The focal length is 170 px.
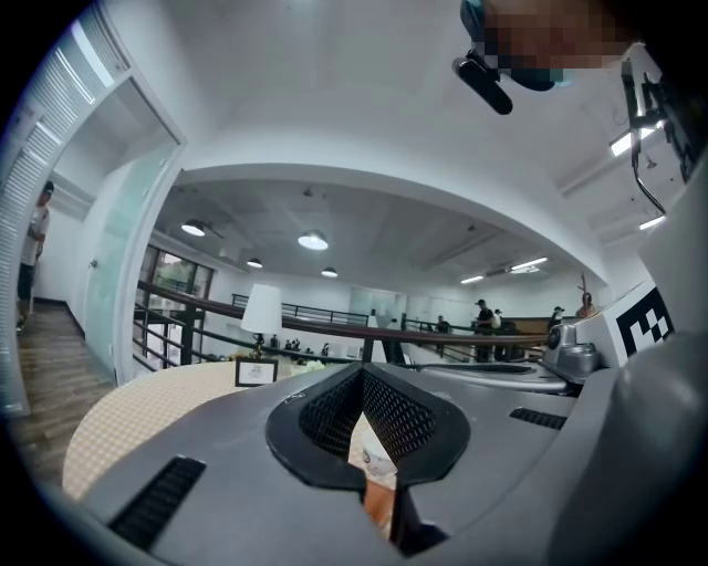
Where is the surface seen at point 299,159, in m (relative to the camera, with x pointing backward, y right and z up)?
(-1.106, -0.472, 0.960)

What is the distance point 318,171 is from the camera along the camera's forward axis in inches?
46.38

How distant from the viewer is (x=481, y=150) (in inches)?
52.30

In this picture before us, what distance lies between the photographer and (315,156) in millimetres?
1124

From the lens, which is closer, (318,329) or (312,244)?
(318,329)

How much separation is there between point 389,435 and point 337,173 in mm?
1463

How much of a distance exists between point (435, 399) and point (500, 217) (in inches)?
76.30

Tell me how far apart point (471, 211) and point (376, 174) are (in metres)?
0.96

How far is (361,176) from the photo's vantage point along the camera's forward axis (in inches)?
46.85

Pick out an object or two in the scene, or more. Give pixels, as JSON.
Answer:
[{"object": "white cup", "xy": [374, 459]}]

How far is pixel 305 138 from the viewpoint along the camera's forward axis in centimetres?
115.8

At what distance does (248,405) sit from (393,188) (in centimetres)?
151.2

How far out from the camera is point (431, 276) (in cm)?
548.6

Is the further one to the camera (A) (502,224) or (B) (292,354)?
(A) (502,224)

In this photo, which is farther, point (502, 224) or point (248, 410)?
point (502, 224)

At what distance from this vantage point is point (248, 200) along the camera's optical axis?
298.5cm

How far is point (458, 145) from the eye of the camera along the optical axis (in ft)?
4.26

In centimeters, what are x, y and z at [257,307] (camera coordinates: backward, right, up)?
(-53.6, -36.2, -9.6)
